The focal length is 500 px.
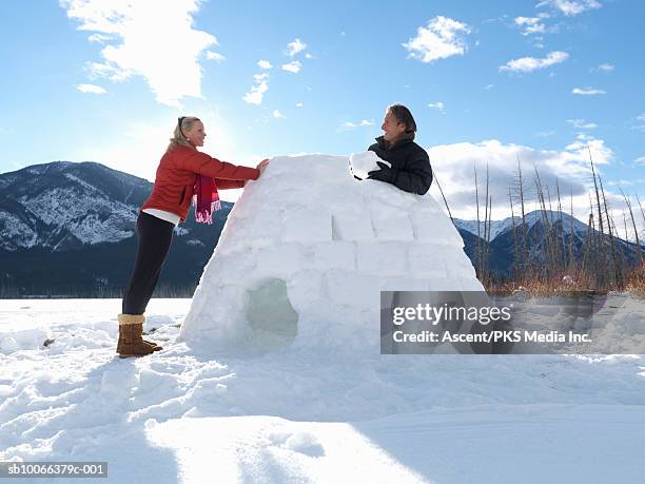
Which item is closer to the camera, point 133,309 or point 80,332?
point 133,309

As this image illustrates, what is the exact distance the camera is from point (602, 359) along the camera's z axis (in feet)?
11.1

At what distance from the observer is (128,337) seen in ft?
11.1

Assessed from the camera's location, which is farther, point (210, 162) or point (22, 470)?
point (210, 162)

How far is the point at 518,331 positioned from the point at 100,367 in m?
3.77

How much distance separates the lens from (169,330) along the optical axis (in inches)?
199

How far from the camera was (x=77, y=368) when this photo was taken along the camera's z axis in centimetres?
305

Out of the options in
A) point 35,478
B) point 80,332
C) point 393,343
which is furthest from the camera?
point 80,332

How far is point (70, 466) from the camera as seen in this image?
1.61m

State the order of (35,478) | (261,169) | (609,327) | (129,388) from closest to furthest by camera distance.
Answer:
(35,478) → (129,388) → (261,169) → (609,327)

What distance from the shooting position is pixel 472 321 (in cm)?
378

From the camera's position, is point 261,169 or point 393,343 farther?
point 261,169

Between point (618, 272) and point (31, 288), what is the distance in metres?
62.7

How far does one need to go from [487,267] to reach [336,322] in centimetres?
629

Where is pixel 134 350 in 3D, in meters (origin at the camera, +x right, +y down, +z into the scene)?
(-1.26, 0.72, 3.34)

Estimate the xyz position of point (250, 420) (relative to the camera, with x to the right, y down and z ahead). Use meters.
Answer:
(-0.28, 0.70, 1.96)

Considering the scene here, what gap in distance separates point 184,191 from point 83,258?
244 feet

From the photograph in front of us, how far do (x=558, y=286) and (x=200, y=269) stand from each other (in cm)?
6128

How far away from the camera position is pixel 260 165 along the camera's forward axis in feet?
12.9

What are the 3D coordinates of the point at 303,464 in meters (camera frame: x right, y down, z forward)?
(-0.06, 0.69, 1.56)

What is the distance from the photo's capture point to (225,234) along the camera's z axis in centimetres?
386

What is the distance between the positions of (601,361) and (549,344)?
185 centimetres

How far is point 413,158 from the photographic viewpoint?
362cm
